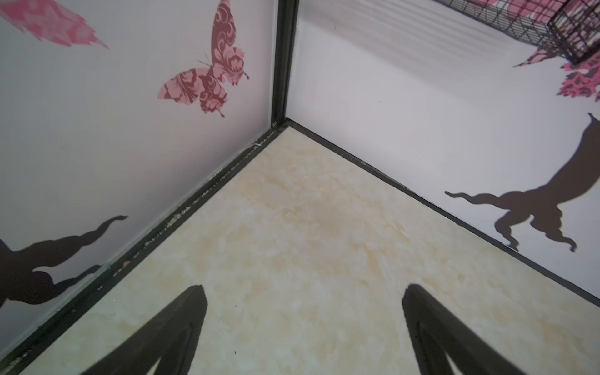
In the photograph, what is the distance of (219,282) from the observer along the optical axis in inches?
12.69

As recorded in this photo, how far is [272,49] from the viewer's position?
18.24 inches

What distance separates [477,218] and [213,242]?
57.1 cm

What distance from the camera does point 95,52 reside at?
21.9 centimetres

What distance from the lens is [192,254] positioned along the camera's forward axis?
0.339 m

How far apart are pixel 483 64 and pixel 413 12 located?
0.453 feet

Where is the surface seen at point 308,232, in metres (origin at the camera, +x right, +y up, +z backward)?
(0.011, -0.095, -0.399)

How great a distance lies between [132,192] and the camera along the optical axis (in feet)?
1.092

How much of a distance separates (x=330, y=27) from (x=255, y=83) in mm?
189

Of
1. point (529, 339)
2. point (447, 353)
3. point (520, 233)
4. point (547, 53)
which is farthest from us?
point (520, 233)

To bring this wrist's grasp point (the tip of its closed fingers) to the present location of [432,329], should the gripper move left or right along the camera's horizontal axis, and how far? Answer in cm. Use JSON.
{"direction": "right", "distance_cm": 5.1}

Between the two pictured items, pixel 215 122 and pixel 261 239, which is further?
pixel 215 122

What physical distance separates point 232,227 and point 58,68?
0.902 feet

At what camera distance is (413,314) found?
9.1 centimetres

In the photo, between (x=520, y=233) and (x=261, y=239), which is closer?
(x=261, y=239)

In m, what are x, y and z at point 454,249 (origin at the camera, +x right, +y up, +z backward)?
(0.312, -0.137, -0.432)

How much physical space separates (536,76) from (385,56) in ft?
0.743

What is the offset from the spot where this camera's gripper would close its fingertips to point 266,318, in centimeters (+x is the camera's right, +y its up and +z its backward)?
(-5.4, -14.1, -21.3)

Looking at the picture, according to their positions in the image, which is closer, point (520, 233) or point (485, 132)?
point (485, 132)

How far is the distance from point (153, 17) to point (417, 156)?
514 millimetres

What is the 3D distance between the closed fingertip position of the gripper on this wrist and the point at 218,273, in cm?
28.5

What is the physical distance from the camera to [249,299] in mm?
317

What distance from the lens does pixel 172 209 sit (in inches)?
16.47

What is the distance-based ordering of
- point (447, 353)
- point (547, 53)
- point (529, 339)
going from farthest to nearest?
point (529, 339) > point (547, 53) > point (447, 353)

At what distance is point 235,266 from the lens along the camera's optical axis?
341 mm

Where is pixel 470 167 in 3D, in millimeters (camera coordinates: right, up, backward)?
(350, 21, -439)

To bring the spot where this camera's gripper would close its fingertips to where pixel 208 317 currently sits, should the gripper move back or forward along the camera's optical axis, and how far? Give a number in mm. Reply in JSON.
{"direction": "forward", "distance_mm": 201}
